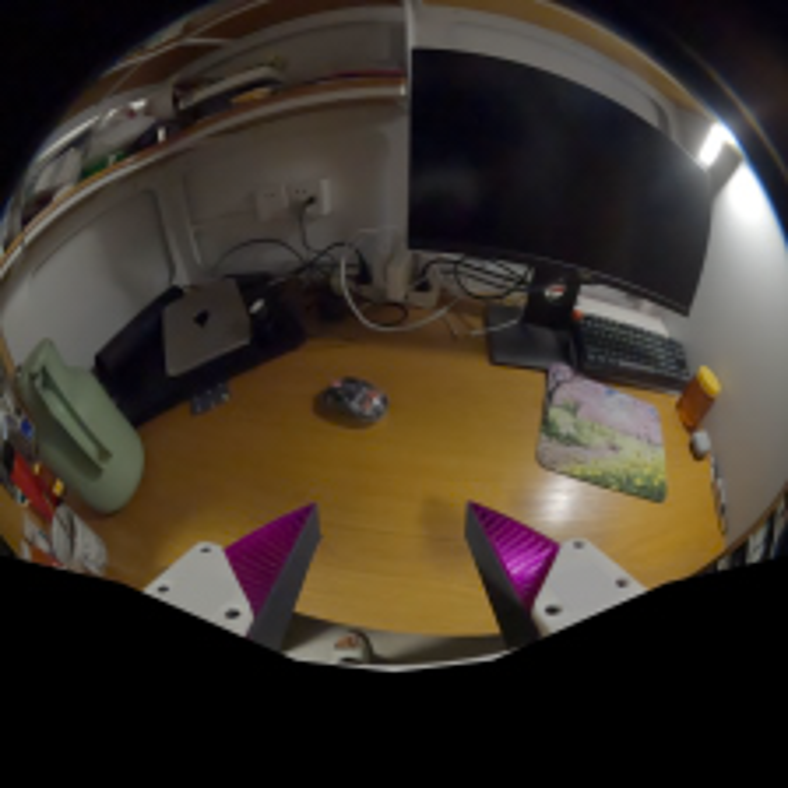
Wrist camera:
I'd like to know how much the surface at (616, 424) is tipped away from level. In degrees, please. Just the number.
1
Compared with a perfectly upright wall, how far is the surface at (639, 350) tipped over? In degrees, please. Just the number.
75
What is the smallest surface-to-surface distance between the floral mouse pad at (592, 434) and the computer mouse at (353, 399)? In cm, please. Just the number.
22.3
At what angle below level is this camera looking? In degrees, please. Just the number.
48
